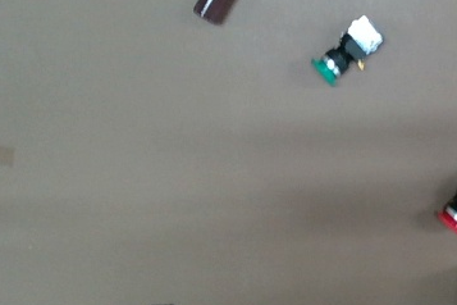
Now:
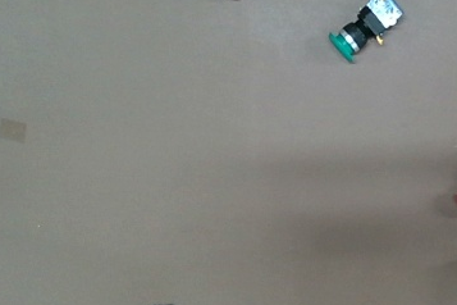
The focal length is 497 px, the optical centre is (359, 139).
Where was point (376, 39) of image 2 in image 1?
[358, 64]
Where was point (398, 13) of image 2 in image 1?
[379, 38]
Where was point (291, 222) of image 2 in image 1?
[277, 239]
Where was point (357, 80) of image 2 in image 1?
[340, 102]
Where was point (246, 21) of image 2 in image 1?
[230, 46]
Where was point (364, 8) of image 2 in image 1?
[345, 35]
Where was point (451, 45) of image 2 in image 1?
[430, 68]
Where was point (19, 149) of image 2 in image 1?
[8, 173]
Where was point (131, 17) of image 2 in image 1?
[116, 43]
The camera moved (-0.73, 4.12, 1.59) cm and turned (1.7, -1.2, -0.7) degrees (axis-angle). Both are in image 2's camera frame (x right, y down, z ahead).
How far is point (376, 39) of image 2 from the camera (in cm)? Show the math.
In image 1: (358, 64)
Lens distortion: small
Corrected for the turn = (358, 64) rotated by (-1.7, 1.2, 0.7) degrees = (369, 79)
Parallax in y = 79 - 39 = 40 px
Pixels from centre = 79 - 139 = -60 px
Depth = (focal length * move down - pixels from centre * move ahead) / parallax = (497 * 4.12 - (-60) * 1.59) / 40 = (2047.64 - (-95.4)) / 40 = 2143.04 / 40 = 53.6 cm
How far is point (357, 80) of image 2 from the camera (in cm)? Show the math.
In image 1: (340, 102)
Lens distortion: small
Corrected for the turn = (340, 102) rotated by (-1.7, 1.2, 0.7) degrees = (351, 117)
Parallax in y = 117 - 80 = 37 px
Pixels from centre = 117 - 139 = -22 px
Depth = (focal length * move down - pixels from centre * move ahead) / parallax = (497 * 4.12 - (-22) * 1.59) / 37 = (2047.64 - (-34.98)) / 37 = 2082.62 / 37 = 56.3 cm
